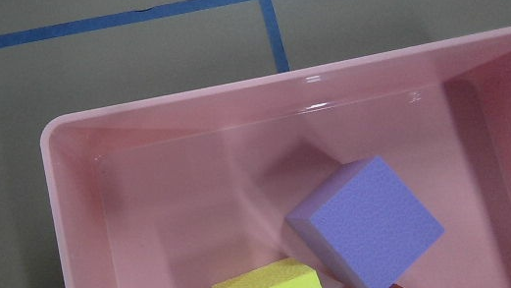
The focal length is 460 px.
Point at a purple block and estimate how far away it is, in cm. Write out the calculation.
Location: (365, 225)
Edges: (325, 180), (405, 269)
Span in the image = √((405 − 325)² + (269 − 180)²) = 120 px
Physical span ≈ 7.6 cm
Depth = focal length × physical span ÷ span in the image = 460 × 7.6 ÷ 120 = 29.1 cm
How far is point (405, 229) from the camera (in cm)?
28.0
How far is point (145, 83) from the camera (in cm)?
34.8
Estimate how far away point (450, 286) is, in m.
0.335
